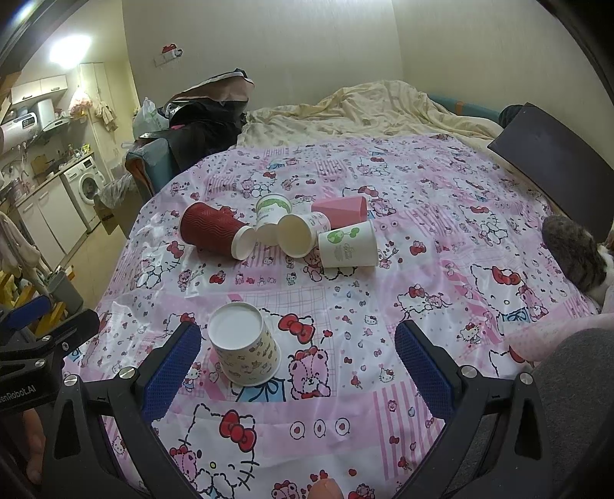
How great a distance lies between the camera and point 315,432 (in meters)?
0.173

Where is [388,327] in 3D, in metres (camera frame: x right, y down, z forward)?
(0.112, 0.088, 0.264)

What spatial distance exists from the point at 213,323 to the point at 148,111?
1.301m

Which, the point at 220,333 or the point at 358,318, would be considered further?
the point at 358,318

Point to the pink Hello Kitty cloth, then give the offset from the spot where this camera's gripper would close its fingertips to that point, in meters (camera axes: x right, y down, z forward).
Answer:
[384,307], offset (0.114, 0.033, 0.164)

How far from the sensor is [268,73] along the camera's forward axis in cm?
130.9

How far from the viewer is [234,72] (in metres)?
0.945

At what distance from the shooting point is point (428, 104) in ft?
3.451

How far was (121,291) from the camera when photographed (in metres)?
0.369

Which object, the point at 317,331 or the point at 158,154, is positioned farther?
the point at 158,154

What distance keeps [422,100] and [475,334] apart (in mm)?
1480

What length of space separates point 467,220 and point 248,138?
3.450 feet

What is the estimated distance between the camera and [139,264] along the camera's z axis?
400 mm

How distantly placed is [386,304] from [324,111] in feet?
4.686

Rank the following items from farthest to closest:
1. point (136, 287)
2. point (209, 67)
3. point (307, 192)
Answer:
point (209, 67) → point (307, 192) → point (136, 287)

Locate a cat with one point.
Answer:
[572,253]

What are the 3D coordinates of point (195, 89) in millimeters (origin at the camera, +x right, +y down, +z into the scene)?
(-608, -987, 1056)

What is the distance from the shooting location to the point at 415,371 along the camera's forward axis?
0.268 feet

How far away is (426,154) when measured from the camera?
2.198ft

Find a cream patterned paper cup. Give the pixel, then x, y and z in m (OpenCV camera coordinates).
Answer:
[246,346], at (-0.043, 0.076, 0.185)
